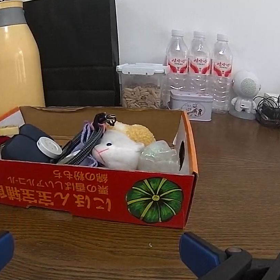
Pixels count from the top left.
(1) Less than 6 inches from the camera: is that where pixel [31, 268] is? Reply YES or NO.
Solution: NO
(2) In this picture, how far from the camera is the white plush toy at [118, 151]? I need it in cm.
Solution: Looks like 31.9 centimeters.
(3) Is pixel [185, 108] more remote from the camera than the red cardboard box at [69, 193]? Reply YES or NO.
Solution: YES
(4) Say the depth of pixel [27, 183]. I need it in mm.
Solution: Approximately 268 millimeters.
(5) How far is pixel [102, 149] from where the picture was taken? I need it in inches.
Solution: Roughly 12.5 inches.
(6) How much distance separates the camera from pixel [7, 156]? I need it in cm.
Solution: 29.5 centimeters, roughly.
